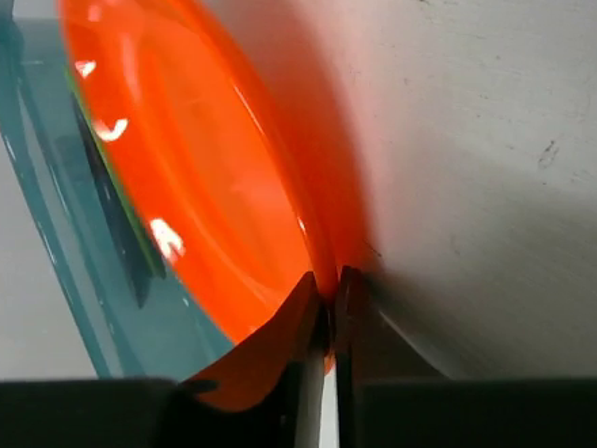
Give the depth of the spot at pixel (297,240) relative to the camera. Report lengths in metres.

About 0.159 metres from the camera.

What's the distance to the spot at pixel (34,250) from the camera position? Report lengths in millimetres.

The spot at pixel (34,250) sits about 534 millimetres away.

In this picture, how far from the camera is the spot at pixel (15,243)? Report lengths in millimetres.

It's roughly 527 millimetres from the lens.

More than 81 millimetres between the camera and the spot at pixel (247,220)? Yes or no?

yes

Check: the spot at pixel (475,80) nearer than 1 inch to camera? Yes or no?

no

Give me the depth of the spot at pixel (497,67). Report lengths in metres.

0.076 metres.

